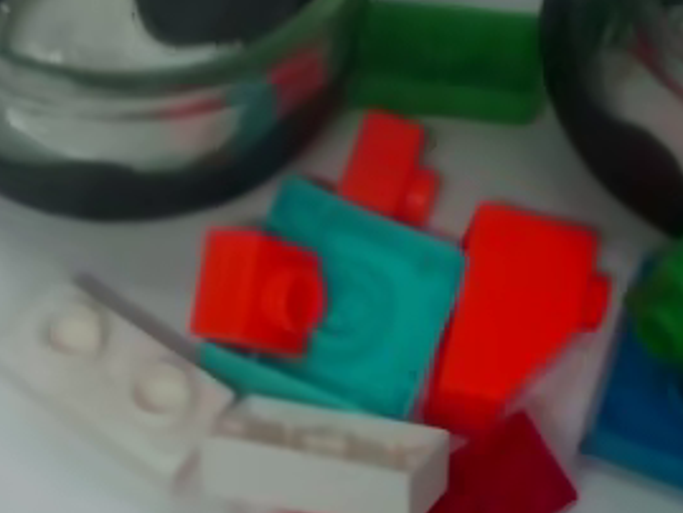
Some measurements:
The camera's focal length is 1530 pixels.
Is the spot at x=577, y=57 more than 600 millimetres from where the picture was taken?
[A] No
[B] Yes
[A]

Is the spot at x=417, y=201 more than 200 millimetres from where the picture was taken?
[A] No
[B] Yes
[B]

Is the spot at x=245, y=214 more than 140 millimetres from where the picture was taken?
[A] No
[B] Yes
[B]

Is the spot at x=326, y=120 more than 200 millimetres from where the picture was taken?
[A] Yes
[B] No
[A]

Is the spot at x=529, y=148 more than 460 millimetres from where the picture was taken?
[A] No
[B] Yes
[A]

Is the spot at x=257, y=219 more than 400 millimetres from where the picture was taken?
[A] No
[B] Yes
[A]

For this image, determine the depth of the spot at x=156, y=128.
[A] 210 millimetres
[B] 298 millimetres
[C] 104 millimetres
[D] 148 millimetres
[A]

